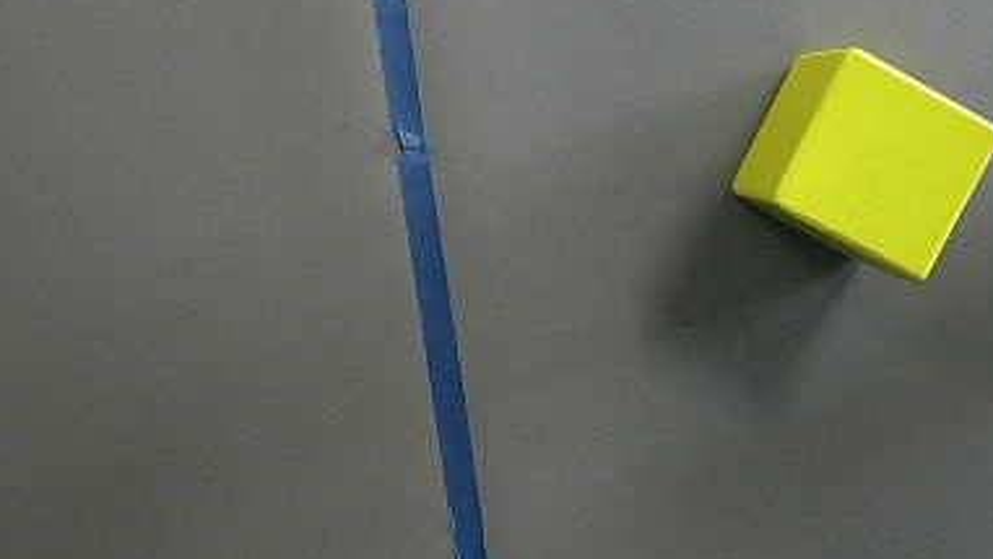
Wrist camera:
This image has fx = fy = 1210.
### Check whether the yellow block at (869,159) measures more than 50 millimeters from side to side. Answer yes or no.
yes

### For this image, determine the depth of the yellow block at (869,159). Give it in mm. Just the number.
329

